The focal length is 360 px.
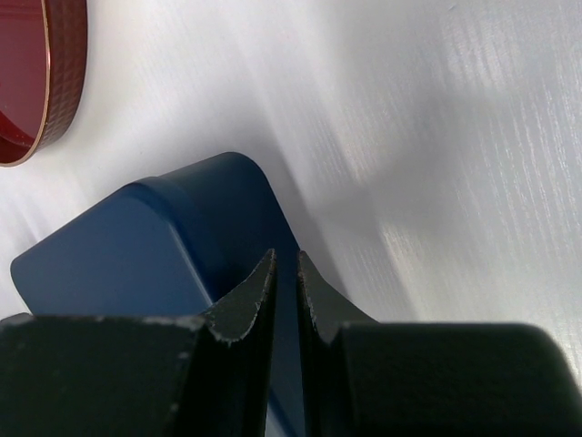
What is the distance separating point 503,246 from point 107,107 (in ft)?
0.75

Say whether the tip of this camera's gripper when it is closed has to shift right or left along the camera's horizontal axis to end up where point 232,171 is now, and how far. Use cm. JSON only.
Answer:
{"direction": "left", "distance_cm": 2.4}

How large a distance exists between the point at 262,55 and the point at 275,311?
0.11 m

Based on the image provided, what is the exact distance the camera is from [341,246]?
168mm

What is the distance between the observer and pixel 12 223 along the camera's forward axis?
1.283 ft

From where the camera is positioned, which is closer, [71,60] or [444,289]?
[444,289]

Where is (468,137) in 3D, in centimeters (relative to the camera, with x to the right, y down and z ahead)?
(6.1, -2.8, 12.2)

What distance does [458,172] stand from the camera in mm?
128

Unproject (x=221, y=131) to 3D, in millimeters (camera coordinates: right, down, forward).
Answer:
(-36, -44, 180)

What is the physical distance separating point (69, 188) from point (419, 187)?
27.7 centimetres

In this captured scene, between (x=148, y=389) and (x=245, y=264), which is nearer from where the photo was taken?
(x=148, y=389)

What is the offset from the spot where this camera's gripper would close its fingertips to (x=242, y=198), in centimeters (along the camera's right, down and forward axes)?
(-1.8, -2.6, 0.2)

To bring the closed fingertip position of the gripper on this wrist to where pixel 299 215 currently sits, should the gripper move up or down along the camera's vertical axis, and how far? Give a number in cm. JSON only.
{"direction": "up", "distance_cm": 1.9}

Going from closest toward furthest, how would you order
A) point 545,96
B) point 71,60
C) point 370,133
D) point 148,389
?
point 148,389 < point 545,96 < point 370,133 < point 71,60

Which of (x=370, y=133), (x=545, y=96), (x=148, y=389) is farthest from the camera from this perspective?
(x=370, y=133)

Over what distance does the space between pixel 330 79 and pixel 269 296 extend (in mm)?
87

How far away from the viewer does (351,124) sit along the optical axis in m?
0.14

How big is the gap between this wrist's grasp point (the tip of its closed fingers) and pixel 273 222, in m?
0.02

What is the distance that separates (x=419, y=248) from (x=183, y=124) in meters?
0.14

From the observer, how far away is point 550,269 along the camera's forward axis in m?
0.12

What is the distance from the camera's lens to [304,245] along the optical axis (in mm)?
179

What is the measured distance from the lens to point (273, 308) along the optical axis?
12.1 centimetres

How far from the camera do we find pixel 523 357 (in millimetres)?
33

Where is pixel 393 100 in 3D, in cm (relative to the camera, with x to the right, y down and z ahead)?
(3.7, -4.3, 13.1)

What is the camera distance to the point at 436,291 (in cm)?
15.1

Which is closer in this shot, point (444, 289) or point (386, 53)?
point (386, 53)

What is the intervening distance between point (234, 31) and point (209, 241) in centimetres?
9.3
